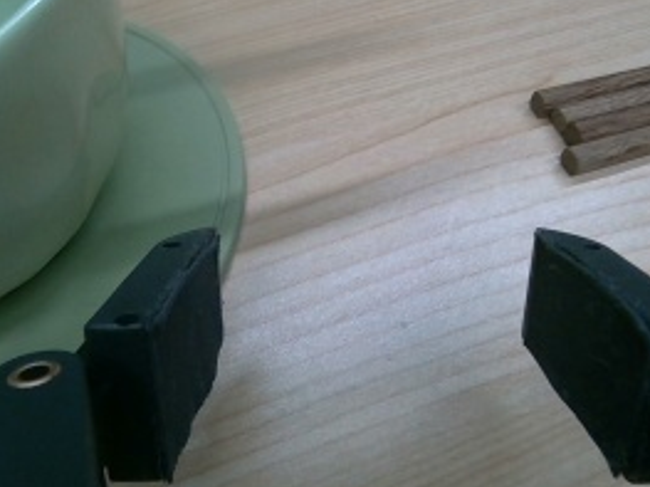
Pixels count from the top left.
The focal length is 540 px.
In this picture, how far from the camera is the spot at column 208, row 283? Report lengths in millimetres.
89 mm

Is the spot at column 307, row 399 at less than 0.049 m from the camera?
no

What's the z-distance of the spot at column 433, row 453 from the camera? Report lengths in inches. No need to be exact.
4 in

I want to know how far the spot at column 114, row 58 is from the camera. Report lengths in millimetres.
98 mm

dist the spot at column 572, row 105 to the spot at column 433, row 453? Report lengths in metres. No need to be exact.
0.11 m

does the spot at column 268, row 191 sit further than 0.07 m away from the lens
yes

